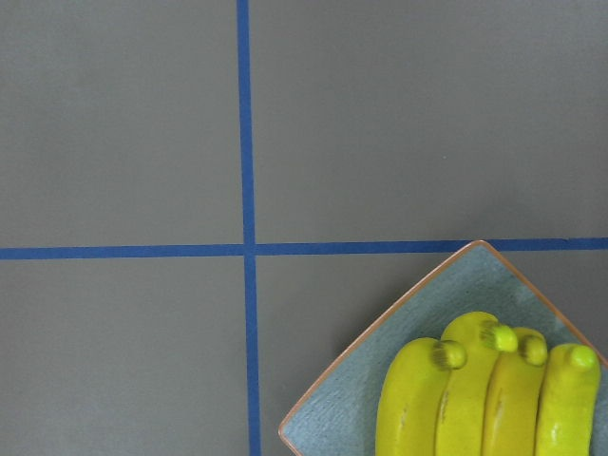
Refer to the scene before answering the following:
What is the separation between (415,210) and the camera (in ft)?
1.241

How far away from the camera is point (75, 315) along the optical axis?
15.34 inches

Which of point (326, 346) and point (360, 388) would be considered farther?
point (326, 346)

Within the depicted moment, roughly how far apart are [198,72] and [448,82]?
0.215m

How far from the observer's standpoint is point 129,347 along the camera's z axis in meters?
0.389

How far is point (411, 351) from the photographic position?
1.012 feet

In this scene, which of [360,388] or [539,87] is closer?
[360,388]

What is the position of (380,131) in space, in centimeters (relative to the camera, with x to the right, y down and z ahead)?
(6.5, -8.4, 37.7)

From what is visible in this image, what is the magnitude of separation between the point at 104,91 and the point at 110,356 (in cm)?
23.3

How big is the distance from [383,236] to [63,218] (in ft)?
0.920

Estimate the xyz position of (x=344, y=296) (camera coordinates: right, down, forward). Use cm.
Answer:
(3.5, 5.8, 38.2)

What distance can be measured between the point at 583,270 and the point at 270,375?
0.934 feet

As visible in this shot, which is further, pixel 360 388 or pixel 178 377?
pixel 178 377

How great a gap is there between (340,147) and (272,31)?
0.378ft

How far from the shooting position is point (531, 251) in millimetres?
377

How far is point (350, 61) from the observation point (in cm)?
37.6

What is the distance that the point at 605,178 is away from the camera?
0.373m

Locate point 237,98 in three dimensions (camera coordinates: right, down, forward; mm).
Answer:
(-57, -113, 380)

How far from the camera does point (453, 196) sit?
1.237 feet

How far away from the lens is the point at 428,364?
0.981 feet

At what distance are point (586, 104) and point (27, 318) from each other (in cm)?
52.0
